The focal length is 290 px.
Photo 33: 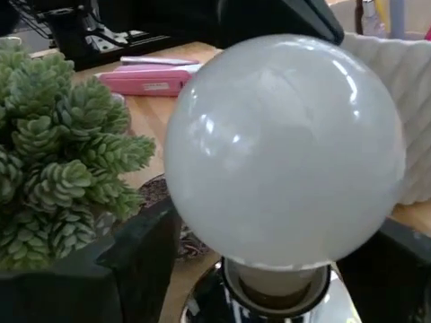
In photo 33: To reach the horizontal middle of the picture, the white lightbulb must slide left.
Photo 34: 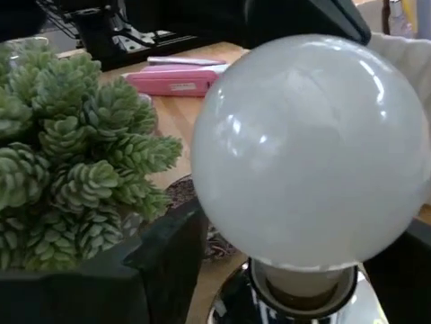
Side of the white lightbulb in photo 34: right.
